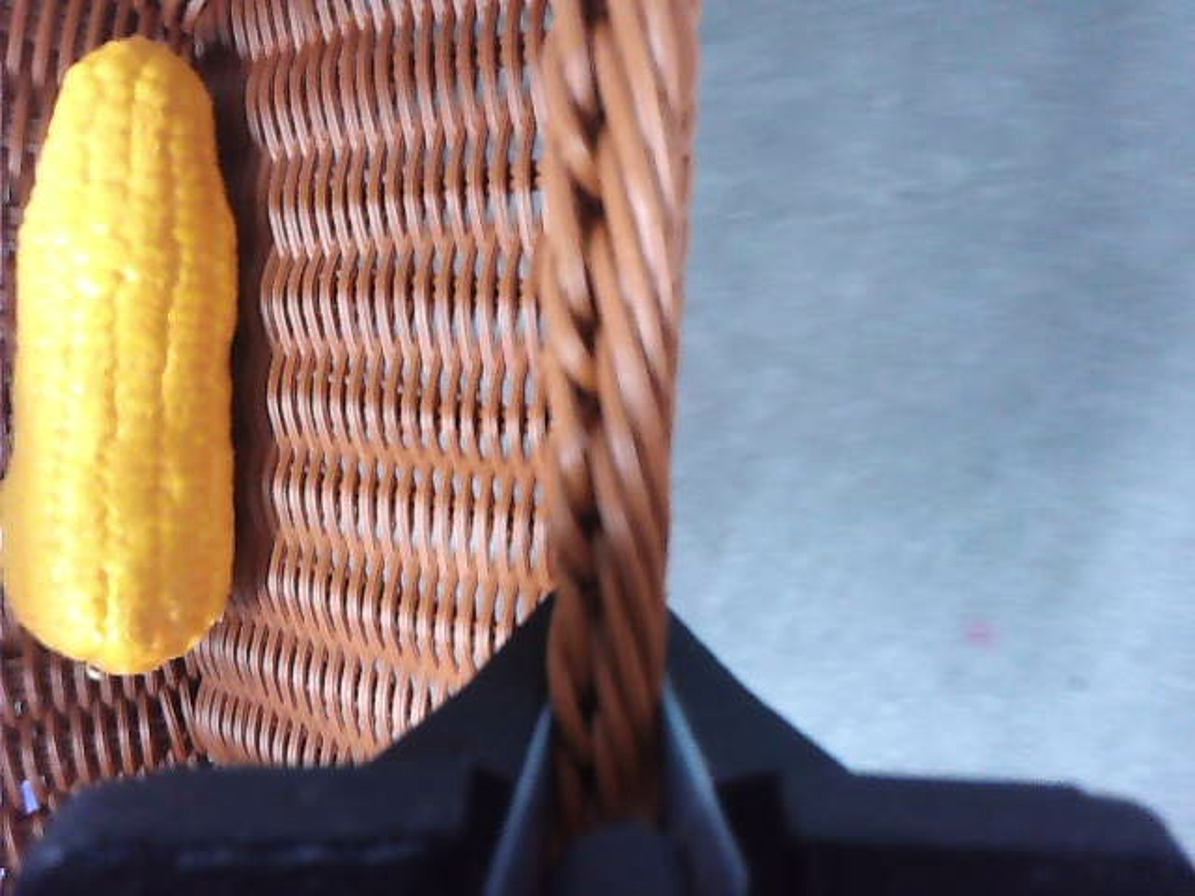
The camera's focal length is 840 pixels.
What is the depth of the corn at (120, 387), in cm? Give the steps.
Actual span ≈ 14.6 cm
Endpoints: (116, 672), (125, 40)
Span in the image = sqrt((125 - 116)^2 + (672 - 40)^2) = 632 px
Depth = focal length * actual span / span in the image = 840 * 14.6 / 632 = 19.4 cm
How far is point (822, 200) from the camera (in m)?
0.328
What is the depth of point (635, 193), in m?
0.087
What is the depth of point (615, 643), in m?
0.093
